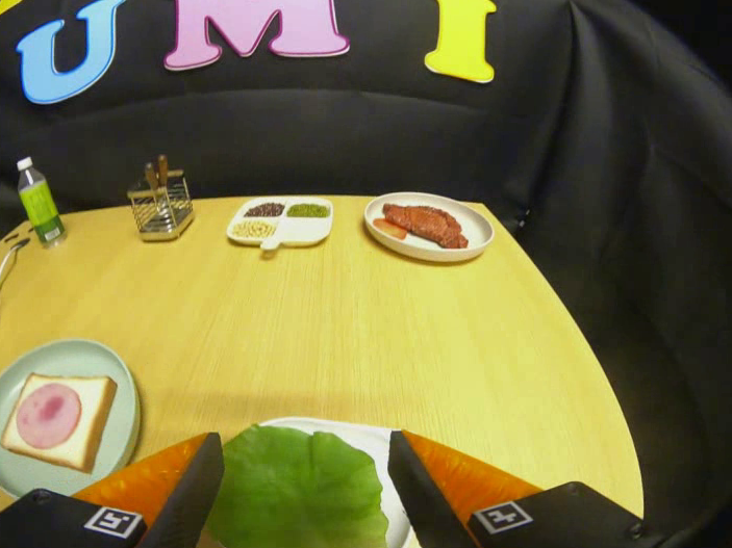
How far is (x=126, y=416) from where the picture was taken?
0.206 metres

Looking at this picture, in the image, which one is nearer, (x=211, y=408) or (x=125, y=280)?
(x=211, y=408)

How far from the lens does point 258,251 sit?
1.523 ft

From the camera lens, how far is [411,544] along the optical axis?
156 mm

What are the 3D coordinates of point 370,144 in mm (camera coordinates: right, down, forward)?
(17, -311, 667)

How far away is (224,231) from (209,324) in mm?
240

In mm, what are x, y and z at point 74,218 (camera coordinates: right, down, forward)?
(-673, -174, 580)

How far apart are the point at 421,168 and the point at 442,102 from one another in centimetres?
18.2

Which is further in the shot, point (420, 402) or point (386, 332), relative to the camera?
point (386, 332)

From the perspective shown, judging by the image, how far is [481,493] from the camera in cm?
8.3

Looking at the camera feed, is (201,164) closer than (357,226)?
No

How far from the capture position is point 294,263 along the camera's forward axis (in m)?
0.443

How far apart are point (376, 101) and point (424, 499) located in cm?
71.0

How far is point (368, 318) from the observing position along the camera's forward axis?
1.178 ft

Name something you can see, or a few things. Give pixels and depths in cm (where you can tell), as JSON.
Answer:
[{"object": "green leaf", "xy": [301, 503]}, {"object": "plate", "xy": [3, 466]}, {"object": "white tray", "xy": [379, 439], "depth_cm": 22.6}]

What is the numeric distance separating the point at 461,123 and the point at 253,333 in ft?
2.124

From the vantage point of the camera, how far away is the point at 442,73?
0.580 metres

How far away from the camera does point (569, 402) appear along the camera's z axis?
0.265m
